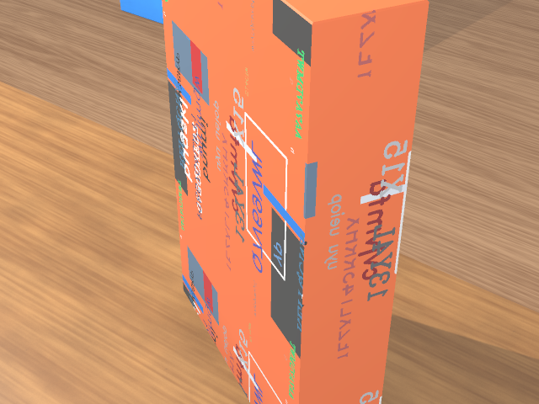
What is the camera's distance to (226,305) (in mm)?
547

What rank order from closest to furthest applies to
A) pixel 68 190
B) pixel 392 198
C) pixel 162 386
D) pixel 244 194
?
pixel 392 198 < pixel 244 194 < pixel 162 386 < pixel 68 190

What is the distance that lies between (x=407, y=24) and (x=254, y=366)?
0.252m

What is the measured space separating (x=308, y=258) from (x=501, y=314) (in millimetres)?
271

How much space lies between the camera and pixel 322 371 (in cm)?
45.9

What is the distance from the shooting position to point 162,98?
7.445 ft

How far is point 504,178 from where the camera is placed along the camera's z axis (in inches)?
77.35

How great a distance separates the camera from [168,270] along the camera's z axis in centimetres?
66.2

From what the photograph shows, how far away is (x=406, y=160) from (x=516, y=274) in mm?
1368

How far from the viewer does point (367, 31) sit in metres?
0.348

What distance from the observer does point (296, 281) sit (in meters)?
0.422

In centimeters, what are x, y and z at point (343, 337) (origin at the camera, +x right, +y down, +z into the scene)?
(3.9, 7.3, 45.1)

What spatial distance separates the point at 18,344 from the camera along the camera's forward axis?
0.596 meters

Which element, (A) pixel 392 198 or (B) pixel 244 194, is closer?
(A) pixel 392 198

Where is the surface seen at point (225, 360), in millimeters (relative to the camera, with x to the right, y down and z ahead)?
(-30, 109, 583)

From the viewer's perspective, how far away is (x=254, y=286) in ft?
1.586

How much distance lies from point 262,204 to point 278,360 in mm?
98

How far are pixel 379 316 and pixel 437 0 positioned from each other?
2.533 meters

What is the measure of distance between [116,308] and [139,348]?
4.6 centimetres

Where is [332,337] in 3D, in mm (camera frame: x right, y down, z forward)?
(33, 72, 447)

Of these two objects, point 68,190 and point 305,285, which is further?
point 68,190

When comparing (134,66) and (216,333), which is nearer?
(216,333)

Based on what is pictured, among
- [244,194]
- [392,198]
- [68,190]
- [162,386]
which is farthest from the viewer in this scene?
[68,190]
